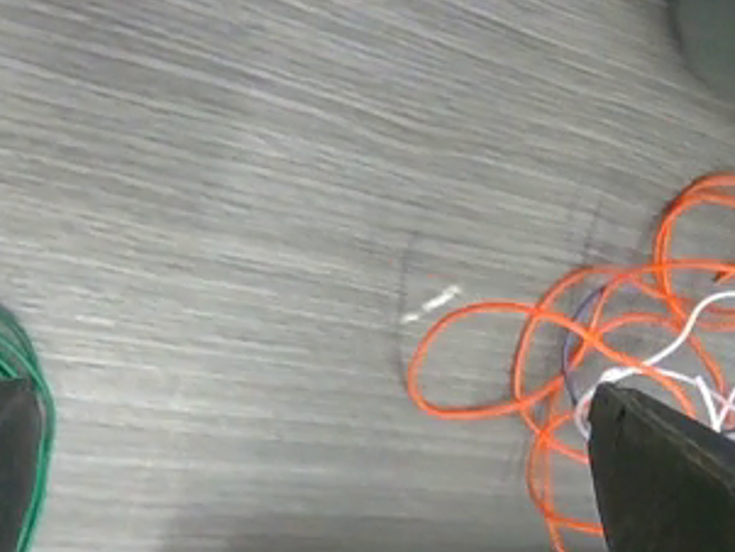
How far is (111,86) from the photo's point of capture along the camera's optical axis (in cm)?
24.5

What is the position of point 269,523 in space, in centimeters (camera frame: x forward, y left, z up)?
(30.4, 3.1, -7.9)

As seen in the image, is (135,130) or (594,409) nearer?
(594,409)

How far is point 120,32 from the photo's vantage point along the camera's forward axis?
0.243 metres

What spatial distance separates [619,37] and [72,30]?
0.583 feet

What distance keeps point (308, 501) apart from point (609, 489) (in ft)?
0.602

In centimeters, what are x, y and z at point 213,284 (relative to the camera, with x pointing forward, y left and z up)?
(27.4, 4.4, -0.2)

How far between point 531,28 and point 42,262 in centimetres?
16.4

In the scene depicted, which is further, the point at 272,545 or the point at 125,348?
the point at 272,545

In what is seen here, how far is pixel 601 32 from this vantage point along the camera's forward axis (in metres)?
0.315

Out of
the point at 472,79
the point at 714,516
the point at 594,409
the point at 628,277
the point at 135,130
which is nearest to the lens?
the point at 714,516

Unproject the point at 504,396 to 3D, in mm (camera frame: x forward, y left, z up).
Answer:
(337, -47, -42)

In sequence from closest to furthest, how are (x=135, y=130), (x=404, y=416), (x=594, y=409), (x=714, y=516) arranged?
(x=714, y=516) → (x=594, y=409) → (x=135, y=130) → (x=404, y=416)

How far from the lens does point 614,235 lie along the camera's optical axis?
0.341 m

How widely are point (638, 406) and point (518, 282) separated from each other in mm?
199

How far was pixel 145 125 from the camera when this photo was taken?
0.252 m

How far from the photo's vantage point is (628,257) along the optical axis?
0.347m

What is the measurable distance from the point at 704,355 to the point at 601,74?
5.02 inches

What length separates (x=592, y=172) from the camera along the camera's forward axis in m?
0.329

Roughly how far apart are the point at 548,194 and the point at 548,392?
0.240 feet

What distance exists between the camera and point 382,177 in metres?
0.291

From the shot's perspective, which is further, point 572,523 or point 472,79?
point 572,523

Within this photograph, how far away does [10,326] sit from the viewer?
246 millimetres
